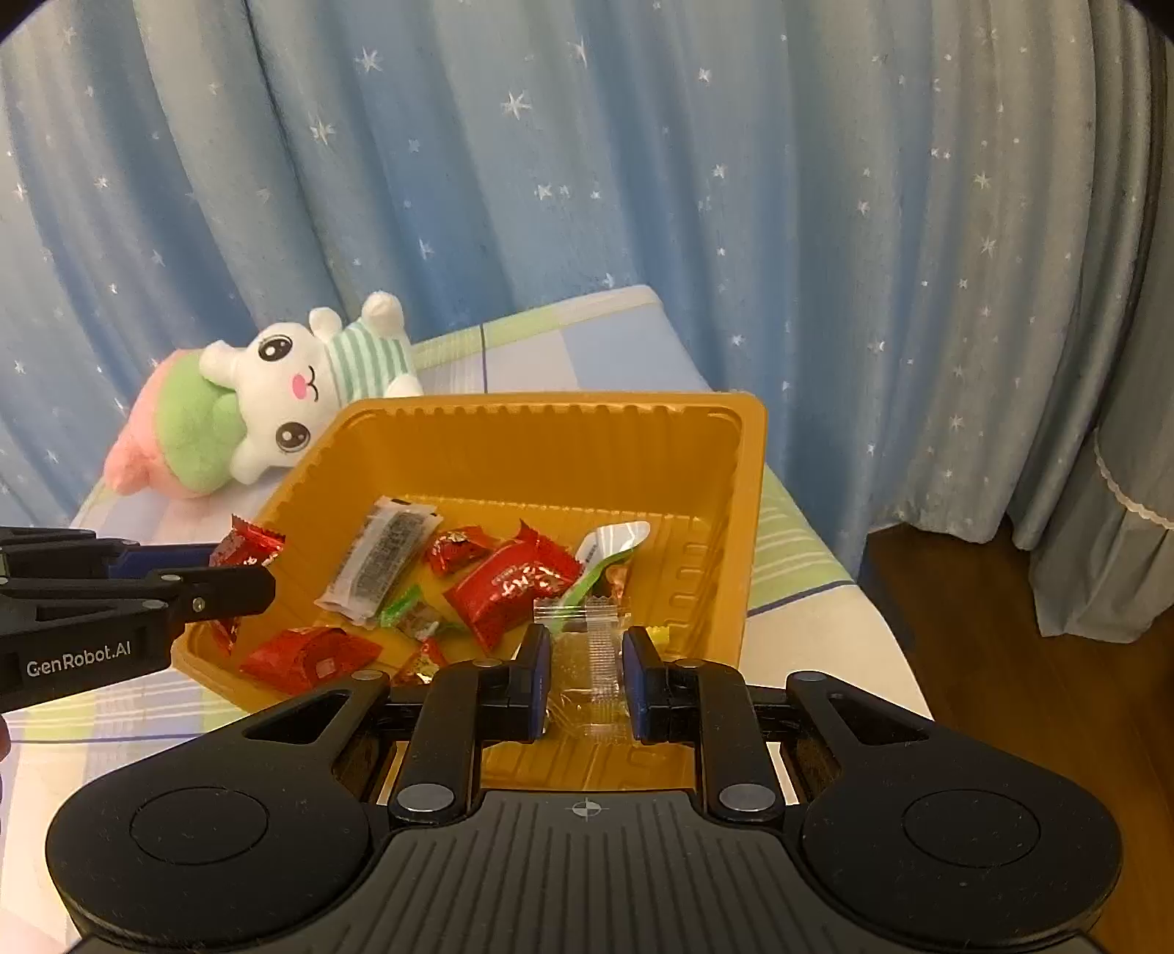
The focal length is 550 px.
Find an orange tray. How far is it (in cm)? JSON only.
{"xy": [569, 465], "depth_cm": 31.0}
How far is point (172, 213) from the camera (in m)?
0.475
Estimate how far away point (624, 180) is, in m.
0.506
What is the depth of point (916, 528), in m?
1.134
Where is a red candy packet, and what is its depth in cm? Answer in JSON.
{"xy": [527, 568], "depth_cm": 26.0}
